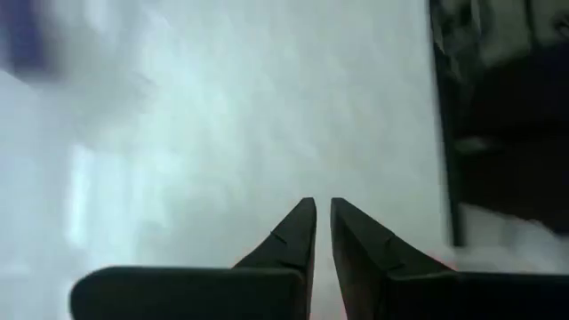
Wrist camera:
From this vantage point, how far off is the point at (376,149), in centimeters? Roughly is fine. about 28 centimetres
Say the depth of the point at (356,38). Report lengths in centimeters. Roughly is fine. about 29 centimetres
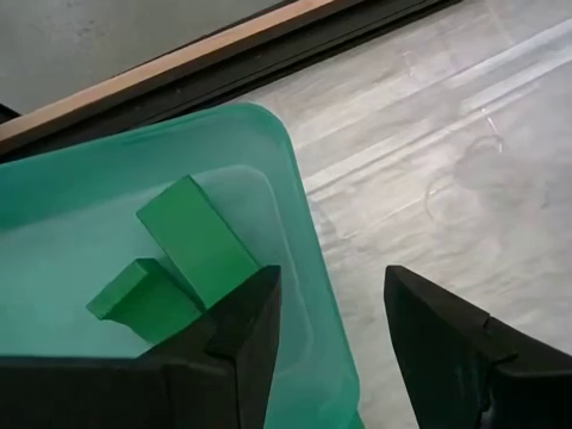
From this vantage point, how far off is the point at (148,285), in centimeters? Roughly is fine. about 17 centimetres
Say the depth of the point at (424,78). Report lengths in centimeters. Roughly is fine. about 22 centimetres
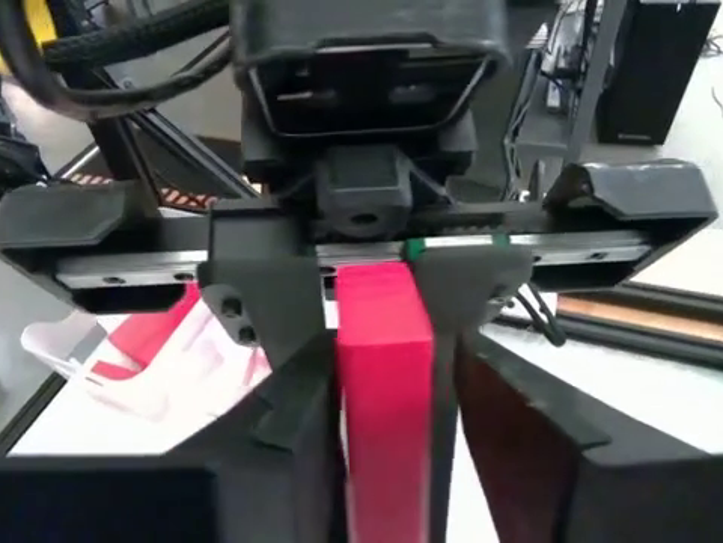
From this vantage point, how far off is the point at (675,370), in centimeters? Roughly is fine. about 44 centimetres
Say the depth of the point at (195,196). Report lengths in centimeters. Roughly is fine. about 54 centimetres
